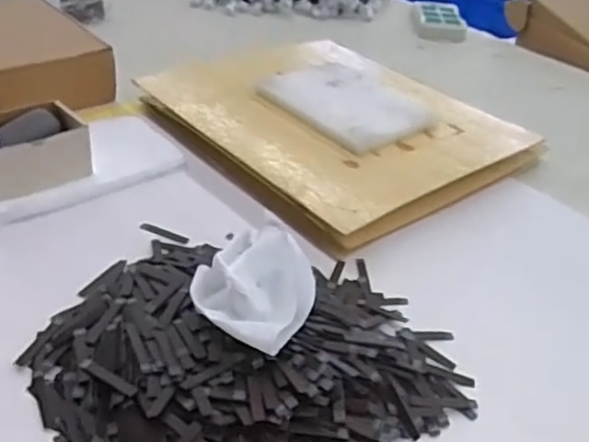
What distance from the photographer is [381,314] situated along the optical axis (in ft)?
2.230

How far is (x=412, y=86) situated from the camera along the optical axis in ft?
3.435

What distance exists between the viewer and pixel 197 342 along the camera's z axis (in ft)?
1.963

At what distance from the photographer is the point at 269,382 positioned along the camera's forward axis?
0.563 metres

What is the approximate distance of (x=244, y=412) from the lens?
544mm

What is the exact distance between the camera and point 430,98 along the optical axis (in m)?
1.012

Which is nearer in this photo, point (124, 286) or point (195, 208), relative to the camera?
point (124, 286)

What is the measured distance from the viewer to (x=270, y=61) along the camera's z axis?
1056mm

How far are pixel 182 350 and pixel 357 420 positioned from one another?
0.157m

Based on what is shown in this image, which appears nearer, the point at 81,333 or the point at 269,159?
the point at 81,333

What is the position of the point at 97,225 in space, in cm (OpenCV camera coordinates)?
(-23.1, 0.5, 81.4)

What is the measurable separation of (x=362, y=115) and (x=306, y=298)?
0.386 m

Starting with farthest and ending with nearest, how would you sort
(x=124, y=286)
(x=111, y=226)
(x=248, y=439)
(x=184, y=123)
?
(x=184, y=123) > (x=111, y=226) > (x=124, y=286) > (x=248, y=439)

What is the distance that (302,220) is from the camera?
77.5cm

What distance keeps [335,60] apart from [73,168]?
0.460 m

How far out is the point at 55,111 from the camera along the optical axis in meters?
0.826

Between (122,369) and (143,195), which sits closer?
(122,369)

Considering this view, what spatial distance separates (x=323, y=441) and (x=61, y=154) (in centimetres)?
45.7

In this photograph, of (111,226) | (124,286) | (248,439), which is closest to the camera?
(248,439)

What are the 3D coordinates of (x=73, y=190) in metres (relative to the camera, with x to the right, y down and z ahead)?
(-0.259, -0.036, 0.813)

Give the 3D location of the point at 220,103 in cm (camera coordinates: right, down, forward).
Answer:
(-10.0, -15.9, 92.8)

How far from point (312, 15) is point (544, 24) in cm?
46.0

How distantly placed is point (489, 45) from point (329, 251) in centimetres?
77.8
